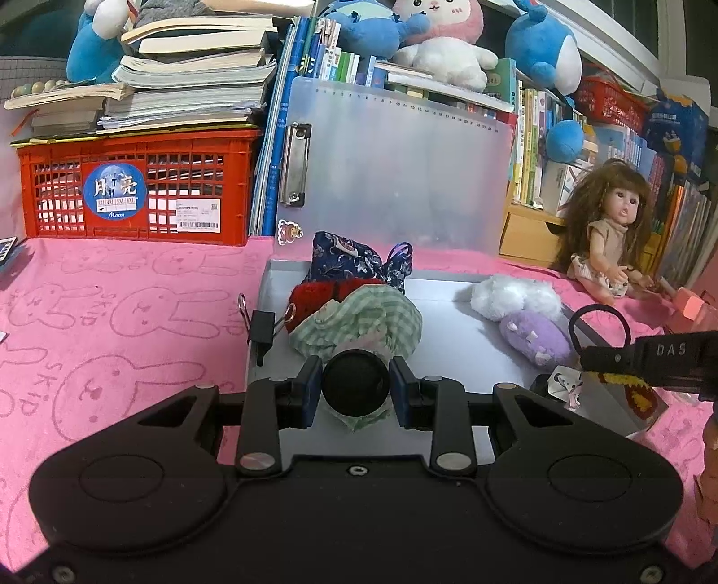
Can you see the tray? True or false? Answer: true
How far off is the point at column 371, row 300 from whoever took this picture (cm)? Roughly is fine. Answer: 20 centimeters
